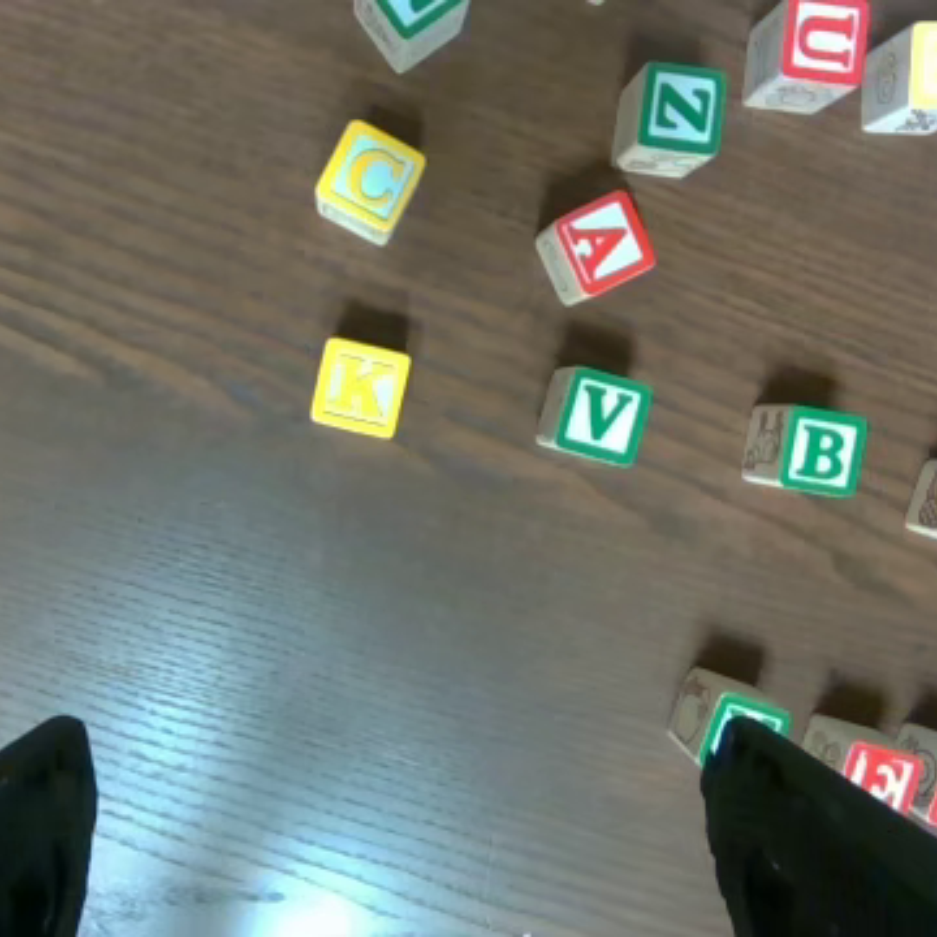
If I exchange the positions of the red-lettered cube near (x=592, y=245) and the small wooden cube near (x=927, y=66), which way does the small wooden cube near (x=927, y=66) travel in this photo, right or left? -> left
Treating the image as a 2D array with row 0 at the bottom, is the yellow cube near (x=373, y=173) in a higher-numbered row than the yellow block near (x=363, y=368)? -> yes
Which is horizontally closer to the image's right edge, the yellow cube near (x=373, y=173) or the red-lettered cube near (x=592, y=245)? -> the red-lettered cube
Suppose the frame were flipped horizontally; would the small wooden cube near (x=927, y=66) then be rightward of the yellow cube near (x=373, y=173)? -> no
